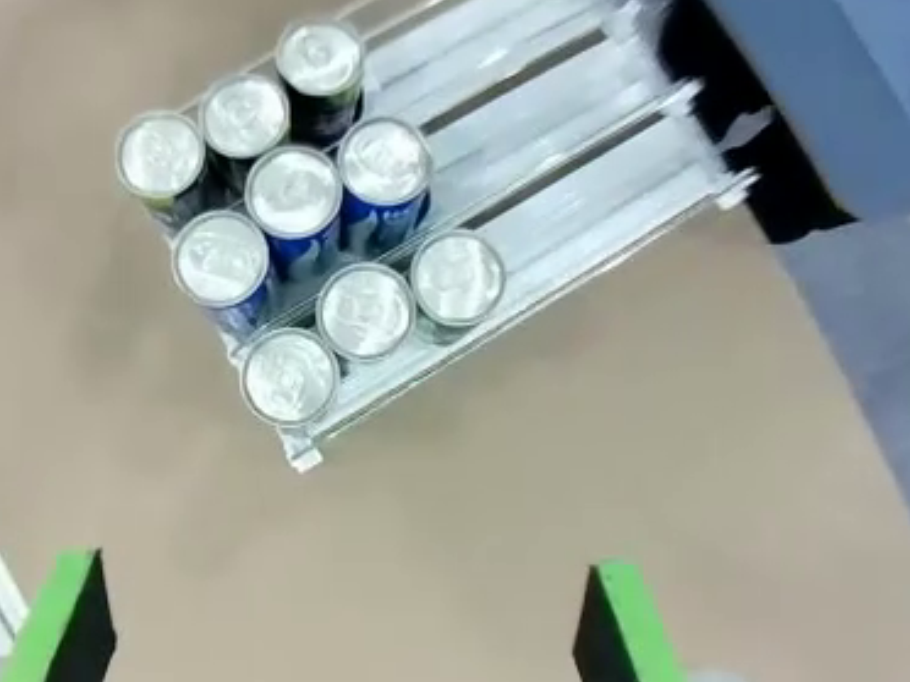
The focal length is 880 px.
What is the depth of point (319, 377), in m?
0.455
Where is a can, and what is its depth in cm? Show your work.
Position in the image: (294, 187)
Opposite edges: (265, 228), (341, 190)
Size in pixels = √((341 − 265)² + (228 − 190)²) = 85 px
True size ≈ 4.6 cm
Distance from the camera = focal length × true size / size in pixels = 880 × 4.6 / 85 = 47.6 cm
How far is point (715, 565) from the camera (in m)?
0.573
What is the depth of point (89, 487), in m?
0.594
